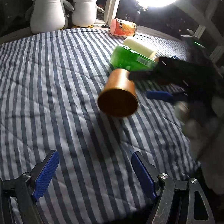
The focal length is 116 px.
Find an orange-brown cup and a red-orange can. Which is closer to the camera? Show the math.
Orange-brown cup: pixel (118, 94), depth ≈ 22.6 cm
Red-orange can: pixel (123, 26), depth ≈ 34.6 cm
Depths: 22.6 < 34.6
Closer: orange-brown cup
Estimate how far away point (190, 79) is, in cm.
10.3
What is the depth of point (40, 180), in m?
0.073
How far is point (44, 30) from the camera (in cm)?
35.6
